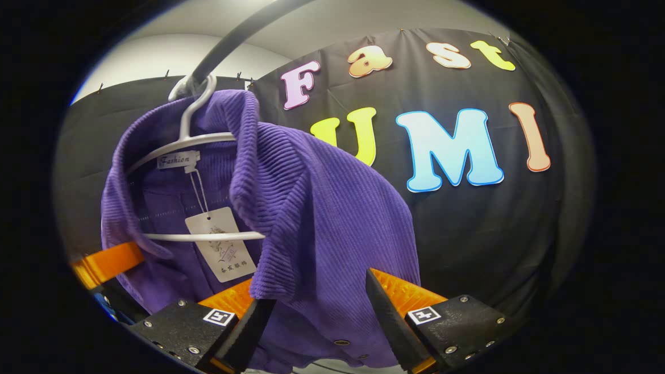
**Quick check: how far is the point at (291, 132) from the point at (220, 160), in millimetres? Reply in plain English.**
Somewhere around 77 mm.

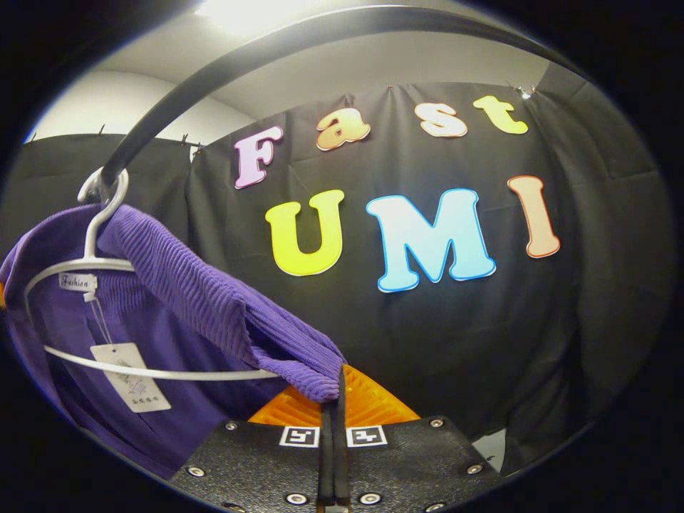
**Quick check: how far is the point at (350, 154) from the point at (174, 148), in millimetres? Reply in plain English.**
Somewhere around 1128 mm.

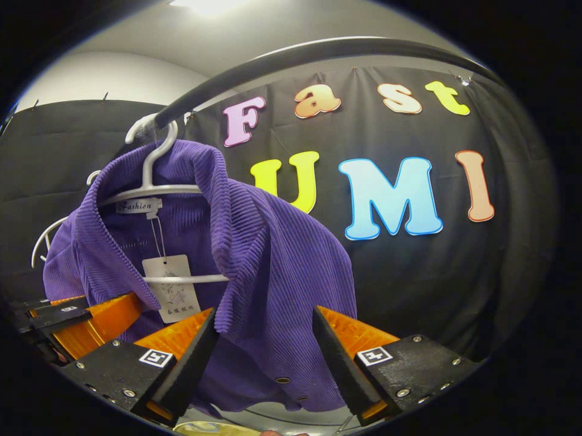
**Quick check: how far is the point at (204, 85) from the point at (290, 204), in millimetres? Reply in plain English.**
Somewhere around 143 mm.

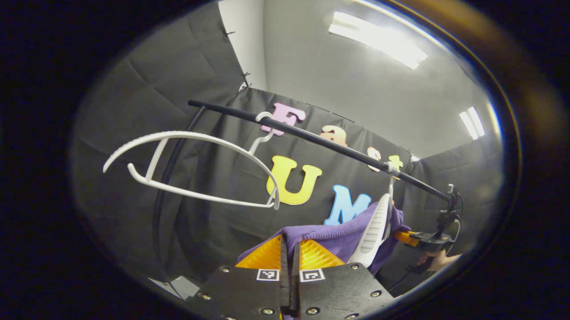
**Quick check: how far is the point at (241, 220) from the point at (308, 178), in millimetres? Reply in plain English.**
Somewhere around 491 mm.

